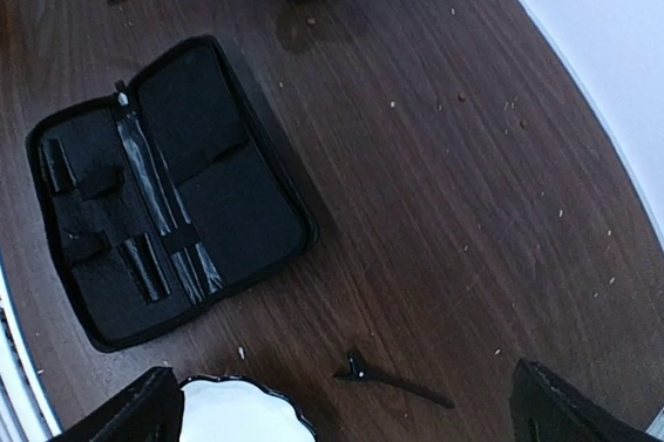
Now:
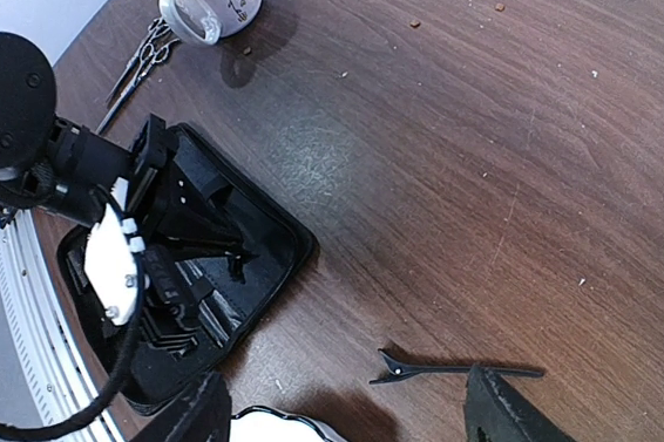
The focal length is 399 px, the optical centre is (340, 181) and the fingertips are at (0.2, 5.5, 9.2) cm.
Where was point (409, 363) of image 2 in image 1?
[367, 368]
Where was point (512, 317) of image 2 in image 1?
[446, 359]
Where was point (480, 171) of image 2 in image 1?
[463, 244]
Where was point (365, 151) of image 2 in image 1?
[387, 183]
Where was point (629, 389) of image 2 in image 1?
[499, 435]
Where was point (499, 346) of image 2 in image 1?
[431, 377]
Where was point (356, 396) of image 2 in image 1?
[310, 382]
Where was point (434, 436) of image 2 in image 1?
[363, 431]
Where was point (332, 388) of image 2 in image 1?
[292, 370]
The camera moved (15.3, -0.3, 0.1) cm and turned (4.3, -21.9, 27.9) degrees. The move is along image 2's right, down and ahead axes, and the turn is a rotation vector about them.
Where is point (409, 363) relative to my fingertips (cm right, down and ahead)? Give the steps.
Match in image 1: (367, 368)
Lens distortion: large, but it mostly cancels out here
With the camera's turn undone = (367, 368) rotated by (-4.3, 21.9, -27.9) degrees = (647, 355)
Shift in x = 647 - 409 = 238 px
Pixels from centre = 647 - 340 = 307 px
Depth = (focal length * move right - pixels from centre * move ahead) / shift = (399 * 15.3 - 307 * 0.1) / 238 = (6104.7 - 30.7) / 238 = 6074 / 238 = 25.5 cm
Right of the camera: about 4.8 cm
Down from the camera: about 12.6 cm
Offset = (right, down, depth) - fingertips = (4.8, 12.6, 25.5) - (0.2, 5.5, 9.2) = (4.6, 7.1, 16.3) cm
Between the fingers? no
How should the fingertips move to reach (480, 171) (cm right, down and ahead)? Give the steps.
Match in image 1: (463, 244)
Lens distortion: small
With the camera's turn undone = (463, 244) rotated by (-4.3, 21.9, -27.9) degrees = (689, 168)
Shift in x = 689 - 480 = 209 px
Pixels from centre = 689 - 340 = 349 px
Depth = (focal length * move right - pixels from centre * move ahead) / shift = (399 * 15.3 - 349 * 0.1) / 209 = (6104.7 - 34.9) / 209 = 6069.8 / 209 = 29.0 cm
Right of the camera: about 10.6 cm
Down from the camera: about -0.8 cm
Offset = (right, down, depth) - fingertips = (10.6, -0.8, 29.0) - (0.2, 5.5, 9.2) = (10.4, -6.3, 19.8) cm
Between the fingers? no
